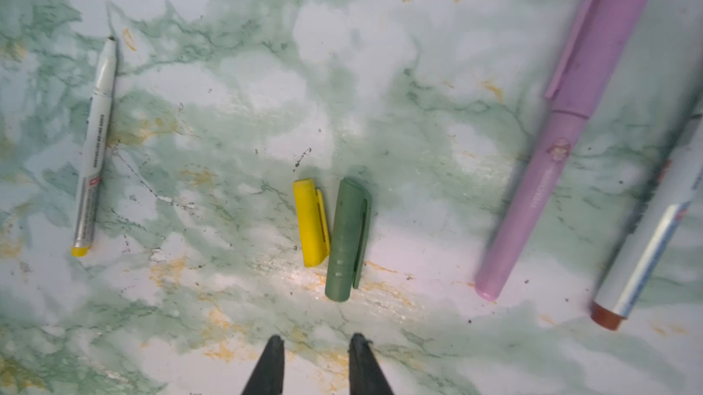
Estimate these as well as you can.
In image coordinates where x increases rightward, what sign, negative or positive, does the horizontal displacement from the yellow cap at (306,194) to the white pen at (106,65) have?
negative
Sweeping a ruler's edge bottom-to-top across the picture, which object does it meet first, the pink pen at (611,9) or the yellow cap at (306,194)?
the yellow cap
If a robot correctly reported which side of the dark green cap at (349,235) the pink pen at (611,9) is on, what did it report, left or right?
right
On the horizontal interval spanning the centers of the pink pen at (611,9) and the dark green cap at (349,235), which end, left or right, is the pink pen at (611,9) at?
right
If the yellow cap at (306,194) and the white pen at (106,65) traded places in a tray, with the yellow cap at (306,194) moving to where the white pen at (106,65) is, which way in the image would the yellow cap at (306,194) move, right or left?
left
